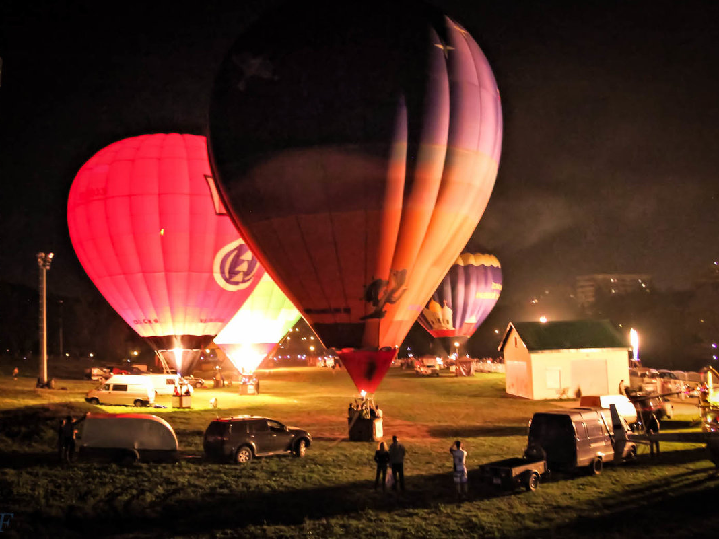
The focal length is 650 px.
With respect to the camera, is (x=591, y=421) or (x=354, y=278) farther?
(x=354, y=278)

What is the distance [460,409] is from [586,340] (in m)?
10.2

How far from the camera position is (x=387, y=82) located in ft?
63.5

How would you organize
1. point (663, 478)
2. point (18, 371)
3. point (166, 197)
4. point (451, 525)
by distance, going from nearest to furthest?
point (451, 525) < point (663, 478) < point (166, 197) < point (18, 371)

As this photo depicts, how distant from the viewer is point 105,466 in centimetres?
1678

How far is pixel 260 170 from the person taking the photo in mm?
20099

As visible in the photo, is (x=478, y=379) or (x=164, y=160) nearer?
(x=164, y=160)

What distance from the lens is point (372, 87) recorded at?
63.3 feet

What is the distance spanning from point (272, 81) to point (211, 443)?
431 inches

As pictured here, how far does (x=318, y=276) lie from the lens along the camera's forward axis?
2043cm

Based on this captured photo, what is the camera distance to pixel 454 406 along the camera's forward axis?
33499 millimetres

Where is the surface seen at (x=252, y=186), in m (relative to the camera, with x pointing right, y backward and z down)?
(-3.37, -20.45, -2.62)

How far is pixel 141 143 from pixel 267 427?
64.5ft

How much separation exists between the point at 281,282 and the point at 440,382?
32637 millimetres

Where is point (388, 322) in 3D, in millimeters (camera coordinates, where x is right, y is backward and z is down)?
(922, -20322, 1673)

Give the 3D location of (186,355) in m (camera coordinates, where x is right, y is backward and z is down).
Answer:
(-9.05, -33.81, 4.50)

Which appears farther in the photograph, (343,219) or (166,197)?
(166,197)

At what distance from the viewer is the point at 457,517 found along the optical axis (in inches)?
516

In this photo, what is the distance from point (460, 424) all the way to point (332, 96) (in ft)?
46.9

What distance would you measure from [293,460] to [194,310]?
16.6 meters

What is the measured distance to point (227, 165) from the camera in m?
21.1

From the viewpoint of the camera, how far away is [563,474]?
54.5ft

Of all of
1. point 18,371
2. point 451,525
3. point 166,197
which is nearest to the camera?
point 451,525
